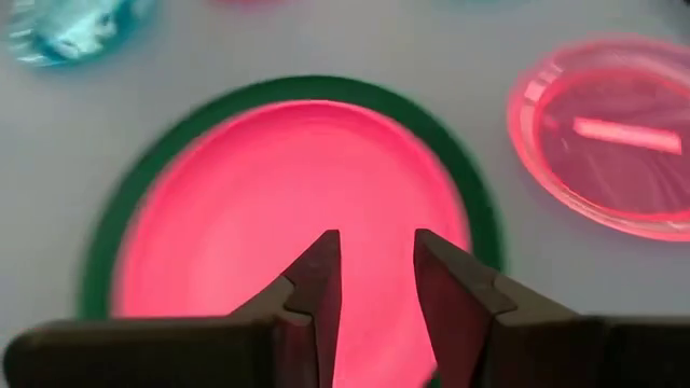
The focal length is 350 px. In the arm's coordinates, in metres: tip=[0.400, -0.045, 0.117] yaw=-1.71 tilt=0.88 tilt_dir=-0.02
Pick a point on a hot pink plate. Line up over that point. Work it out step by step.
Hot pink plate: at (307, 167)
Spot straight below the gripper: (390, 310)
Gap right in the image ≈ -0.048 m
Gap up in the image ≈ 0.089 m
Image right, in the arm's axes = (cos(yaw), sin(yaw)) = (cos(-1.71), sin(-1.71)) = (-0.139, -0.990)
Image up, in the arm's axes = (-sin(yaw), cos(yaw)) = (0.990, -0.139)
Move = gap right × image right + gap up × image up = -0.048 × (-0.139, -0.990) + 0.089 × (0.990, -0.139) = (0.095, 0.035) m
New position = tip + move = (0.400, -0.045) + (0.095, 0.035) = (0.495, -0.010) m
Distance to move = √(0.095² + 0.035²) = 0.101 m
Lined up before moving (within 0.02 m)? 0.101 ≥ 0.02, so no
